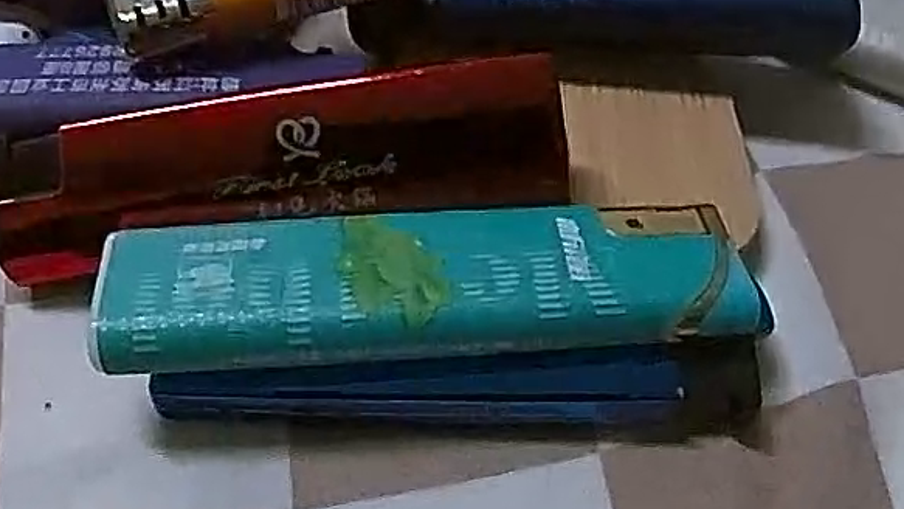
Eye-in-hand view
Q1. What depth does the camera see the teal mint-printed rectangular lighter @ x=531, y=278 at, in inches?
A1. 4.5 in from the camera.

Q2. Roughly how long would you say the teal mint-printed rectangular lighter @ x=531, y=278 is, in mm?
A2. Probably 80 mm.

